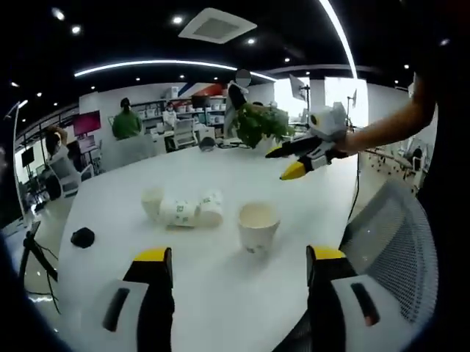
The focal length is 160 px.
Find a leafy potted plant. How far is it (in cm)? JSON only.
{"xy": [260, 125], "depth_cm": 80.8}
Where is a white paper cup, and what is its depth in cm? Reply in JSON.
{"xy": [258, 219], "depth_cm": 26.5}
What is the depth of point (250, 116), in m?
0.830
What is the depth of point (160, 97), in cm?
448.9
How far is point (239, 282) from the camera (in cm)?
21.7
